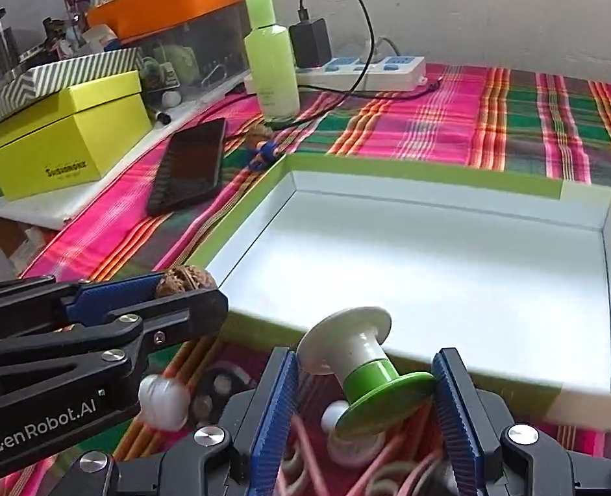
Would you say the green-and-white spool at 364,363 or the walnut at 186,278 is farther from the camera?
the walnut
Would you say the point at 378,179 or the point at 300,26 is farther from the camera?
the point at 300,26
Would you say the point at 427,407 or the point at 434,317 is farther from the camera?
the point at 434,317
Would you say the point at 567,142 or the point at 424,487 is farther from the camera?
the point at 567,142
Please estimate how far the walnut at 186,278 lies from the green-and-white spool at 364,363. (Unit: millimetres)
90 mm
